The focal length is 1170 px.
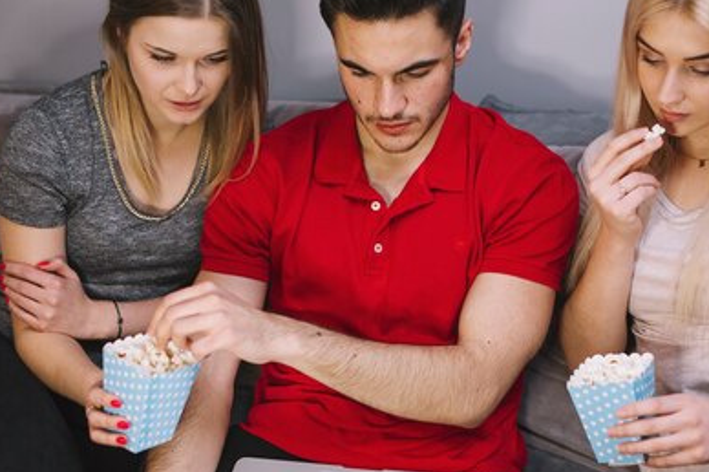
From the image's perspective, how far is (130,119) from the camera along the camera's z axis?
216cm

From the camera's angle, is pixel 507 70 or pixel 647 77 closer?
pixel 647 77

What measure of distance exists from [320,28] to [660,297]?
3.68 ft

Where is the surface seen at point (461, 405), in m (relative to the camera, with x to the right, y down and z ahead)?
(0.17, 0.27, 1.85)

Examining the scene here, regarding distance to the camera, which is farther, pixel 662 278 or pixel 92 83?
pixel 92 83

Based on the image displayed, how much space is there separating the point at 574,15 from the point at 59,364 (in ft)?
4.13

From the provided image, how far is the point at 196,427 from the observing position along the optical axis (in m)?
1.95

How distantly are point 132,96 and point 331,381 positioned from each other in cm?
68

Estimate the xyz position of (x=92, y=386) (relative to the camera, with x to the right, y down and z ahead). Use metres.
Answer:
(-0.42, 0.24, 1.92)

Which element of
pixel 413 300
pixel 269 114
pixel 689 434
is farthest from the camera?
pixel 269 114

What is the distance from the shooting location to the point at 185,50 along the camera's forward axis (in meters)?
2.01

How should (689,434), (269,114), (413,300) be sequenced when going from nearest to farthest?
(689,434) < (413,300) < (269,114)

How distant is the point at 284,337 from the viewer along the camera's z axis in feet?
5.76

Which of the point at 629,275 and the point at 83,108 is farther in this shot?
the point at 83,108

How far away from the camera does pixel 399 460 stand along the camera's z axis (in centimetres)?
194

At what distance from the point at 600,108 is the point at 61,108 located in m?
1.12

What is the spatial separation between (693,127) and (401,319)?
58 centimetres

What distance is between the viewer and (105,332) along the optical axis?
217 cm

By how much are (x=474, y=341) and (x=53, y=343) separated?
0.77m

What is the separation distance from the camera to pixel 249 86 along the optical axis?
84.3 inches

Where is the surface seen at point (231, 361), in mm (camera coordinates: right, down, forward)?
(-215, 219, 2058)

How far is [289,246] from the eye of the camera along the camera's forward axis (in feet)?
6.70

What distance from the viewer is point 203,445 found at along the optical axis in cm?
194
